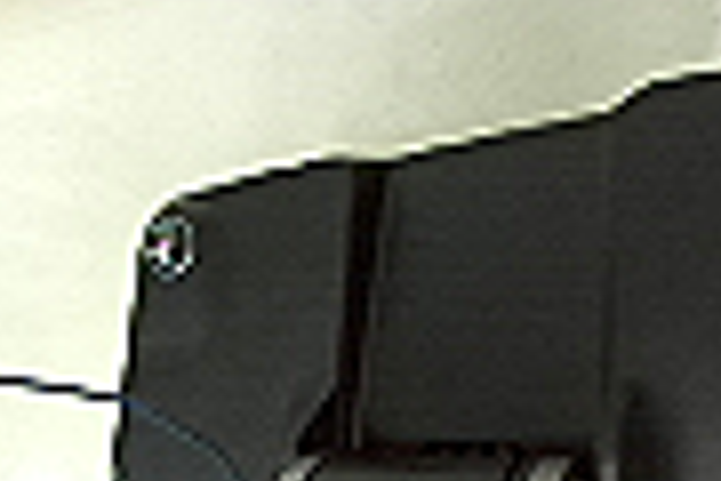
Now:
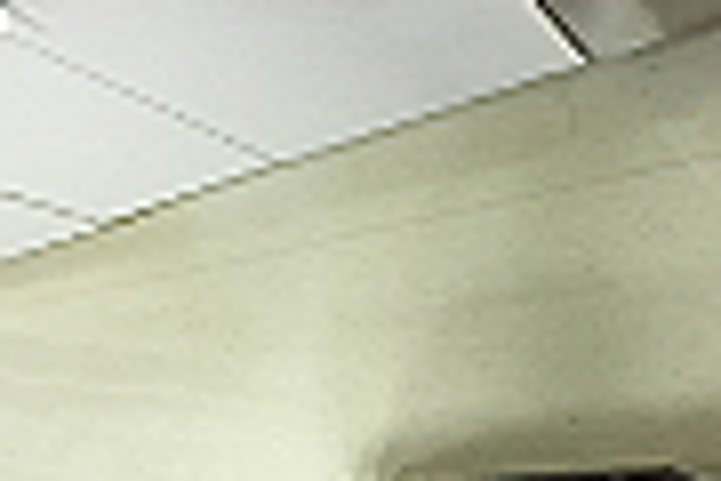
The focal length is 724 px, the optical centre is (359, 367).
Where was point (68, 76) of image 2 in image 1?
out of view
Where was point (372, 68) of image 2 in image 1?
out of view
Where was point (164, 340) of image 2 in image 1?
[56, 97]
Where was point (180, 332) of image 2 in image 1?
[77, 86]
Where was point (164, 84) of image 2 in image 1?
out of view
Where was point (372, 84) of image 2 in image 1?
out of view
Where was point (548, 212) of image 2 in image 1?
out of view
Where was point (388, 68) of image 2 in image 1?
out of view
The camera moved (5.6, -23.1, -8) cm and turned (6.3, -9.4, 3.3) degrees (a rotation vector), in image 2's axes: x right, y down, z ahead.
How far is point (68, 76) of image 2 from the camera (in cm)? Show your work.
Same point in image 1: out of view, so can't triangulate
Depth by eye: about 86.3 cm
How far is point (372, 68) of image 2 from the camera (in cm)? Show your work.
Same point in image 1: out of view, so can't triangulate
Depth by eye: about 80.4 cm
